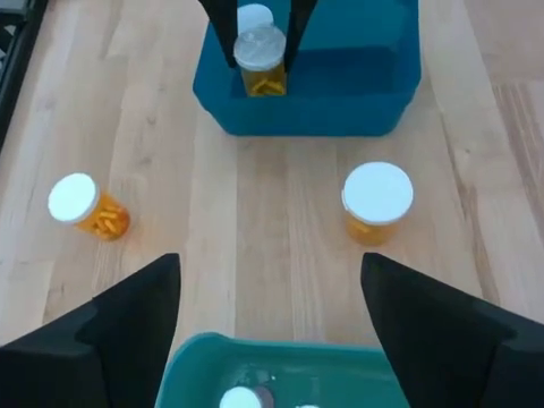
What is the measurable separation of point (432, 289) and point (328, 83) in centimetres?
32.5

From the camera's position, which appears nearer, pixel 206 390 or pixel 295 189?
pixel 206 390

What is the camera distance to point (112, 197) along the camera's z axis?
0.364 metres

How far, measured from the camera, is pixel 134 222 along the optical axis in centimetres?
34.9

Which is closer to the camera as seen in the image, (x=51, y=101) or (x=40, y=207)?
(x=40, y=207)

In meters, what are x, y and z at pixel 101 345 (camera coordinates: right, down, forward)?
(-0.028, 0.023, 0.058)

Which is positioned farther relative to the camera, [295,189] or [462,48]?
[462,48]

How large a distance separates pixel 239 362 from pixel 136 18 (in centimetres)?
44.0

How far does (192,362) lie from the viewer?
0.753 ft

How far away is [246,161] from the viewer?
0.355 metres

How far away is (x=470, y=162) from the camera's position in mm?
320

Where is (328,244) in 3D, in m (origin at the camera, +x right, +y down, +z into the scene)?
(0.046, 0.034, 0.311)

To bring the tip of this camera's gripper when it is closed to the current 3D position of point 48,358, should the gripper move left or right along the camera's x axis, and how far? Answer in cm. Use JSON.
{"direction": "left", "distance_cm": 2.9}

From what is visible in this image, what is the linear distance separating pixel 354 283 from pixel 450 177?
0.397ft

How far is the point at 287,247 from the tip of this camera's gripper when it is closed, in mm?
207

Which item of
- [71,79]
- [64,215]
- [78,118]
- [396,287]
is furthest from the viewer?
[71,79]

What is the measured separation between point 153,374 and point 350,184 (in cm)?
20.1

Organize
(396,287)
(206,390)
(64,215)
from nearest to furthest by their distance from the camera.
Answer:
(396,287) < (206,390) < (64,215)

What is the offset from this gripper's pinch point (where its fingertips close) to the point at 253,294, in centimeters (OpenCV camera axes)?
(-1.7, 5.5, 19.4)

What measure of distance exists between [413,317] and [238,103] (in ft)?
0.846

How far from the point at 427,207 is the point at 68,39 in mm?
492

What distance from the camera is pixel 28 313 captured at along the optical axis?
1.073 ft

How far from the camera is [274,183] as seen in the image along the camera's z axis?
1.120 ft

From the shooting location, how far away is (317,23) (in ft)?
1.198

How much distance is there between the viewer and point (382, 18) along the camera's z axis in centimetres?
35.1

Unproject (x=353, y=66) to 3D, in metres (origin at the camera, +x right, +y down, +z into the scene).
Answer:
(0.080, -0.139, 0.378)

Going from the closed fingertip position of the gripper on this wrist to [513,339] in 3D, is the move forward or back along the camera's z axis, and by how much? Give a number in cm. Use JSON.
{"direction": "back", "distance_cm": 4.8}
